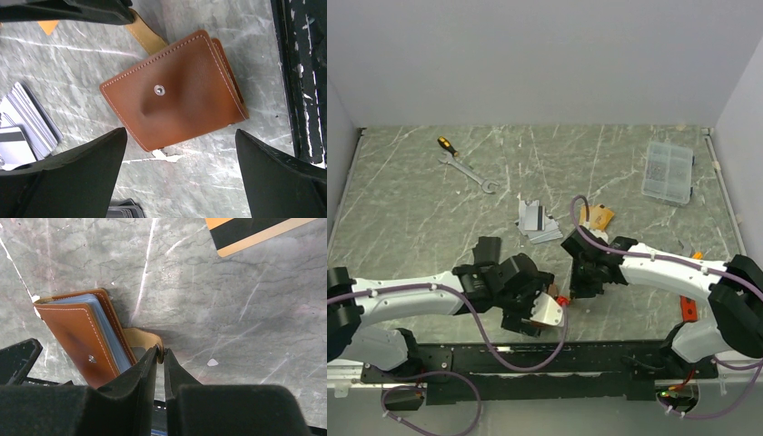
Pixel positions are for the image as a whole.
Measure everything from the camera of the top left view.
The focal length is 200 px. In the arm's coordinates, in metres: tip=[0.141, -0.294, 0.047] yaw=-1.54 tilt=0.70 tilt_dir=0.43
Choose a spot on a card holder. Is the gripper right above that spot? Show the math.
Card holder: at (178, 90)
Where the gripper would land: (186, 126)
Error right in the image ≈ -0.004 m
Error up in the image ≈ 0.032 m
Image right, in the arm's axes = (cos(yaw), sin(yaw)) = (cos(-1.54), sin(-1.54)) = (0.031, -1.000)
Image up, in the arm's axes = (-sin(yaw), cos(yaw)) = (1.000, 0.031)
Move = error right × image right + error up × image up = -0.004 × (0.031, -1.000) + 0.032 × (1.000, 0.031) = (0.032, 0.005) m
Target = tip + move = (0.141, -0.294) + (0.032, 0.005) = (0.173, -0.289) m
Length of the move = √(0.032² + 0.005²) = 0.032 m
Lined up (within 0.02 m)? 0.032 ≥ 0.02, so no
